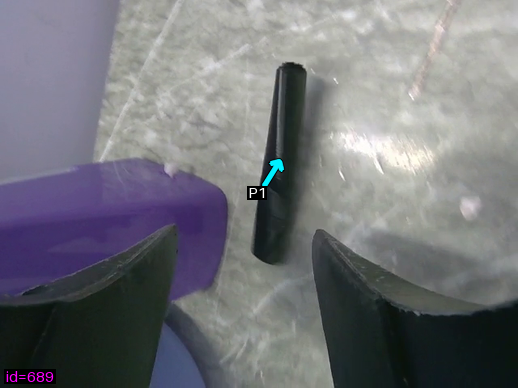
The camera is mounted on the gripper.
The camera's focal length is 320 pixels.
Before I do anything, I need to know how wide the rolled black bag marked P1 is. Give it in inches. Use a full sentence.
The span of the rolled black bag marked P1 from edge to edge is 0.8 in.
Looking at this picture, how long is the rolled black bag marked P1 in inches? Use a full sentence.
The true length of the rolled black bag marked P1, not its pixel size, is 5.1 in.
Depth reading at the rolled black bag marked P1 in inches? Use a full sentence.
The rolled black bag marked P1 sits 7.9 in from the camera.
